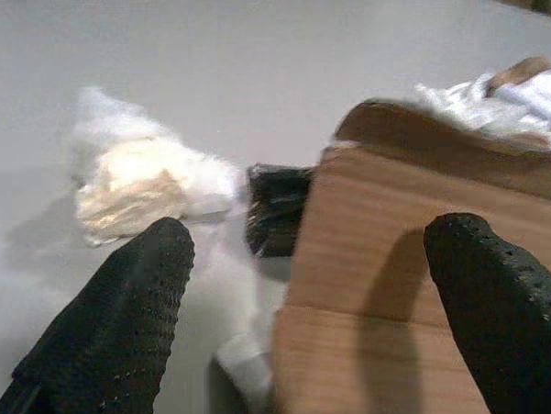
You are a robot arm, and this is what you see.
Could you estimate how far pixel (537, 69) is from the camera in millimeters? -> 301 millimeters.
Let me check the distance from pixel (235, 267) to pixel (537, 69). Use millimeters. -> 303 millimeters.
the depth at pixel (235, 267) in millimeters? -> 165 millimeters.
What distance is pixel (507, 394) from the camera at in millimeters? -> 67 millimeters.
Tell me which of pixel (145, 124) and pixel (378, 173) is more distant from the lens. -> Pixel (145, 124).
Which of pixel (238, 350) and pixel (126, 393) is at the greater distance from the camera? -> Pixel (238, 350).
